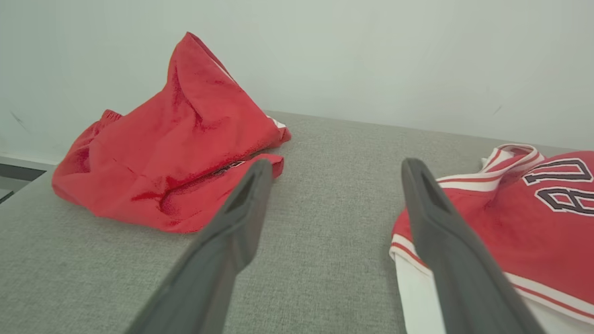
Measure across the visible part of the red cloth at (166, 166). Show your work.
Real size ≈ 17.4 cm
Edge pixels: (112, 218), (245, 92)
Size in the image = √((245 - 112)² + (218 - 92)²) = 183 px
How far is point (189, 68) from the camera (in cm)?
32.9
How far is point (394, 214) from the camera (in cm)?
28.9
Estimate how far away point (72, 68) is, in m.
0.664
